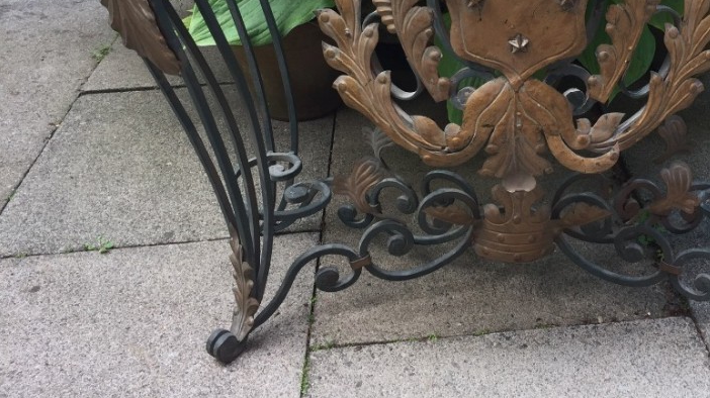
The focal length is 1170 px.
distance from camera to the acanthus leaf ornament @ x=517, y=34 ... 4.6 ft
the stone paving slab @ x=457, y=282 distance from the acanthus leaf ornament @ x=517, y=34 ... 1.5 ft
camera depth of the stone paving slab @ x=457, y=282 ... 5.5 ft
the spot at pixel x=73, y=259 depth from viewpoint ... 5.6 ft
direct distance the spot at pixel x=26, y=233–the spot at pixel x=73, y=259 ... 0.4 ft
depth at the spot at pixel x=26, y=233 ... 5.8 ft
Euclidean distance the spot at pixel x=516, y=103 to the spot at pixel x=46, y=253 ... 2.6 ft
